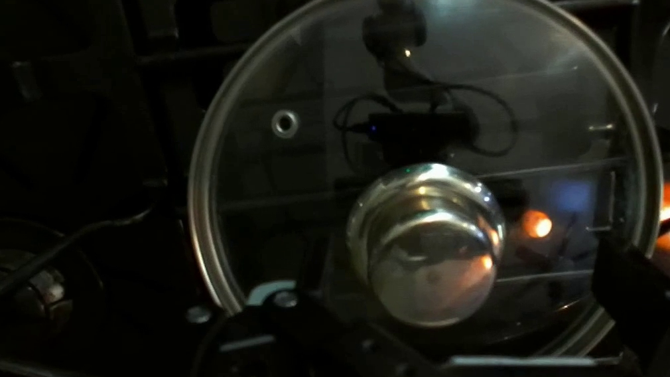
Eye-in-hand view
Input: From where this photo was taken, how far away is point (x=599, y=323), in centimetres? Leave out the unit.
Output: 22
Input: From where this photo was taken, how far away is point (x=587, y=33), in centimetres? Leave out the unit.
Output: 18
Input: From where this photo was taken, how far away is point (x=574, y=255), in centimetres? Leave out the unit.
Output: 21
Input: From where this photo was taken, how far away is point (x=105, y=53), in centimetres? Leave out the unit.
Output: 23
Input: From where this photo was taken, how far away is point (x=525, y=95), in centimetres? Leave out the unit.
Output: 20
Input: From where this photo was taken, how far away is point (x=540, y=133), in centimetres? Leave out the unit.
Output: 20
